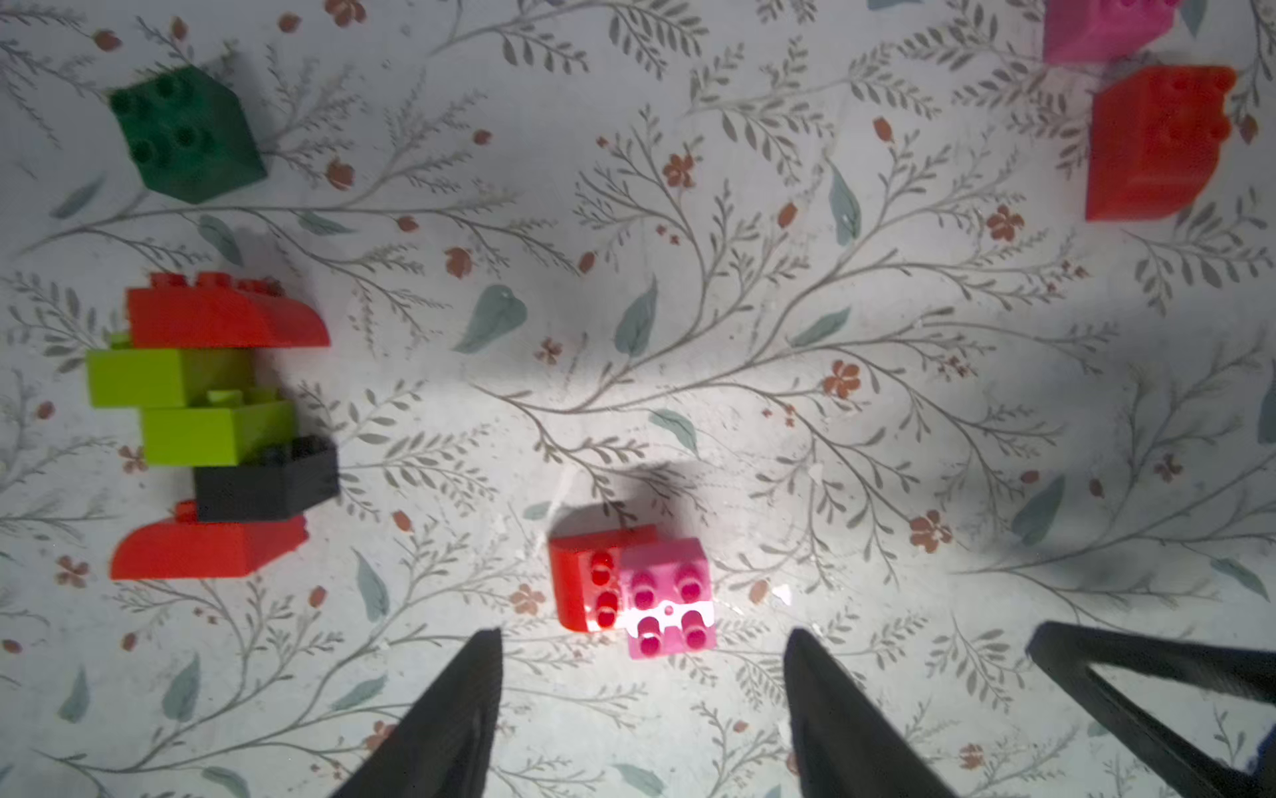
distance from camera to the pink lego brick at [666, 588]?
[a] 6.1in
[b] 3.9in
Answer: [a] 6.1in
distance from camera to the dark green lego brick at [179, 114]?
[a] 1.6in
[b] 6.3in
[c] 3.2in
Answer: [b] 6.3in
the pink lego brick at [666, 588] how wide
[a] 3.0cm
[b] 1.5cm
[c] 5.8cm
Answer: [a] 3.0cm
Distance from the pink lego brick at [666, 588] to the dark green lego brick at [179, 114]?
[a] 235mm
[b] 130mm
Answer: [a] 235mm
